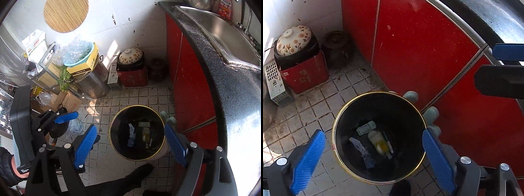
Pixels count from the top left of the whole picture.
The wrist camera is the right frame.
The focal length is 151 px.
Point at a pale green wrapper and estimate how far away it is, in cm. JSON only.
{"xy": [367, 128], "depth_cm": 59.1}
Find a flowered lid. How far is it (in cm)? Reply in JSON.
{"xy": [294, 41], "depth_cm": 68.6}
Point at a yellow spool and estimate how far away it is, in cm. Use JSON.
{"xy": [379, 141], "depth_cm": 57.1}
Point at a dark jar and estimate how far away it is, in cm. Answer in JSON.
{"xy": [336, 47], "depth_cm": 86.8}
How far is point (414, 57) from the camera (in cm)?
50.4
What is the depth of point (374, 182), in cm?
30.7
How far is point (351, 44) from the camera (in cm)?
95.0
